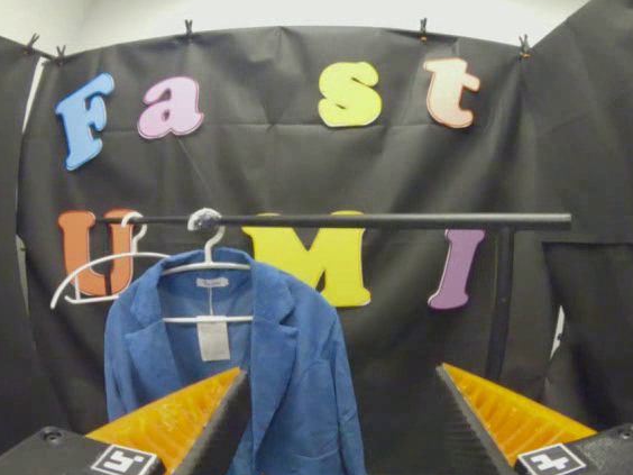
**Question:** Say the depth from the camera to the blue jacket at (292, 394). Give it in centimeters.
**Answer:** About 55.2 centimeters

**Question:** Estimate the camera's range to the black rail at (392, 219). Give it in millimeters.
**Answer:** About 387 millimeters

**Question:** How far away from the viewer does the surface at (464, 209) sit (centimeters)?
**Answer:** About 104.0 centimeters

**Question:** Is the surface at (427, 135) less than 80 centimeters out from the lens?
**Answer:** No

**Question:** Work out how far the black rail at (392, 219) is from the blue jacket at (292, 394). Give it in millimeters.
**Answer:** About 382 millimeters

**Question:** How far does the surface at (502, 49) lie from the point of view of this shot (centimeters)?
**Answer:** About 106.0 centimeters

